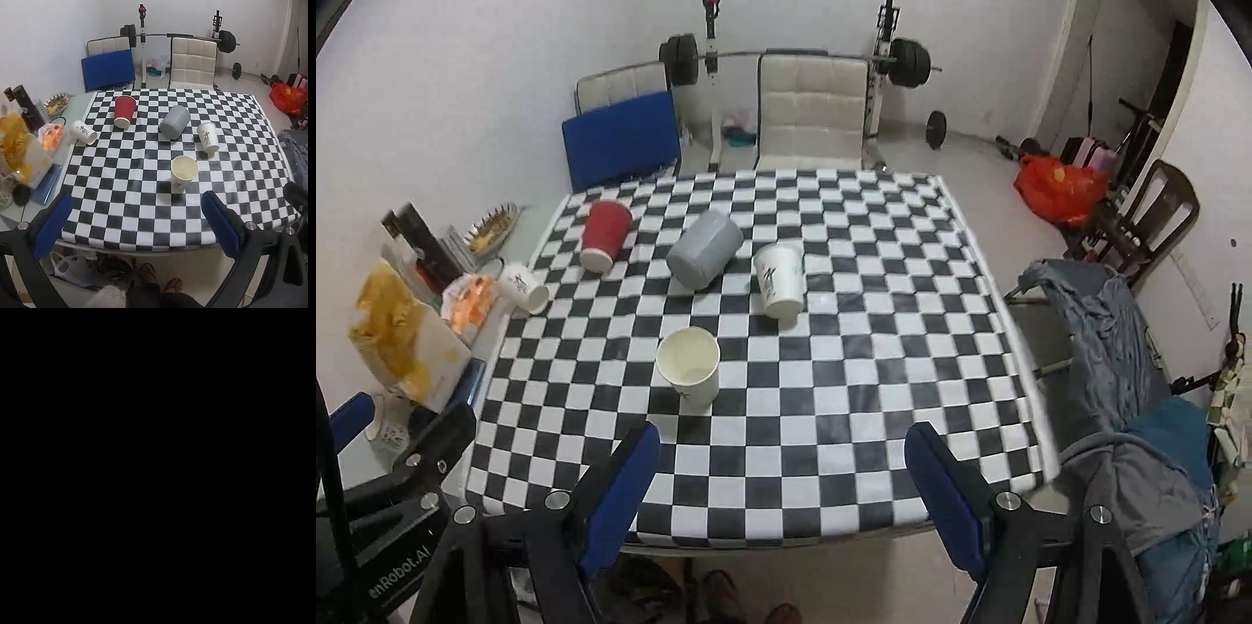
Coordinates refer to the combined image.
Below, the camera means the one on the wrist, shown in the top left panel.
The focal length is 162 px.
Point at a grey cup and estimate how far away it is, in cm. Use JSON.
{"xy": [174, 125], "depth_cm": 51.5}
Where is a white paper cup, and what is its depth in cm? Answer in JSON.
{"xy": [183, 174], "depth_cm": 40.1}
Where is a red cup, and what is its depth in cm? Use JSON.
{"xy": [123, 115], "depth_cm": 58.7}
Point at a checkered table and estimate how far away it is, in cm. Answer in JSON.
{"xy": [124, 203], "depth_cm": 44.6}
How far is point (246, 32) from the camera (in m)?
1.616
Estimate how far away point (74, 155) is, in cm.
56.7
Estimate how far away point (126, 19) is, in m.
1.749
